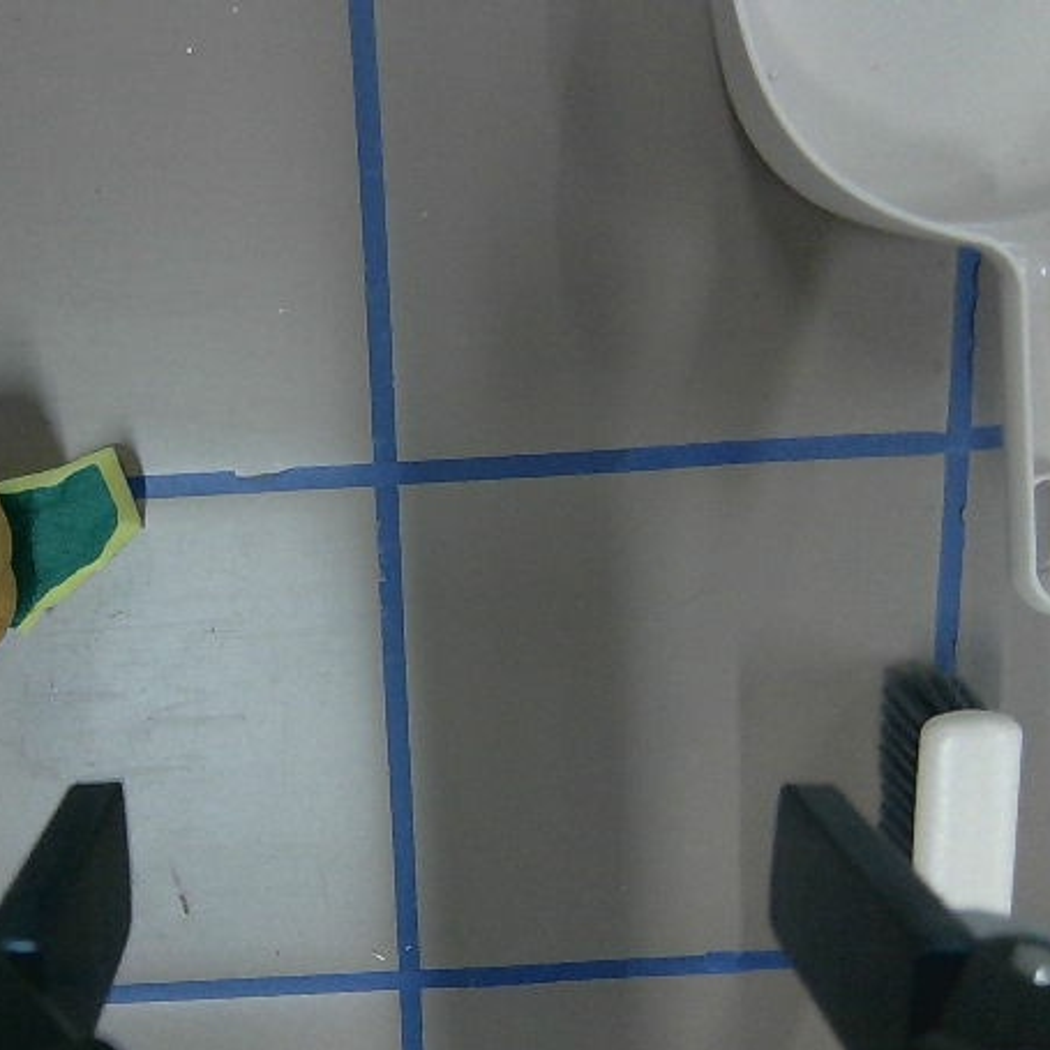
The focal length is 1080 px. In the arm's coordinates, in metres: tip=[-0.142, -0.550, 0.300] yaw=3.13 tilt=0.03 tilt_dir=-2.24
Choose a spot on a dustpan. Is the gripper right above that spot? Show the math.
Dustpan: pixel (919, 116)
Spot straight below the gripper: (401, 512)
Offset right in the image: about 0.206 m
Offset up in the image: about 0.154 m
Image right, in the arm's axes = (cos(yaw), sin(yaw)) = (cos(3.13), sin(3.13)) = (-1.000, 0.012)
Image up, in the arm's axes = (-sin(yaw), cos(yaw)) = (-0.012, -1.000)
Move = offset right * image right + offset up * image up = 0.206 * (-1.000, 0.012) + 0.154 * (-0.012, -1.000) = (-0.208, -0.152) m
New position = tip + move = (-0.142, -0.550) + (-0.208, -0.152) = (-0.350, -0.702) m
Length of the move = sqrt((-0.208)^2 + (-0.152)^2) = 0.258 m
Lined up (within 0.02 m)? 0.258 >= 0.02, so no
